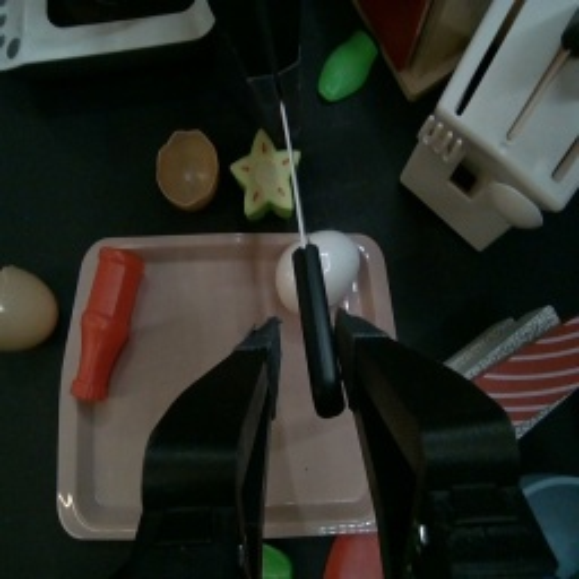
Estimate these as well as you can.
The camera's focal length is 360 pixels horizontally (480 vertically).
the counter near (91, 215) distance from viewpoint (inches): 10.3
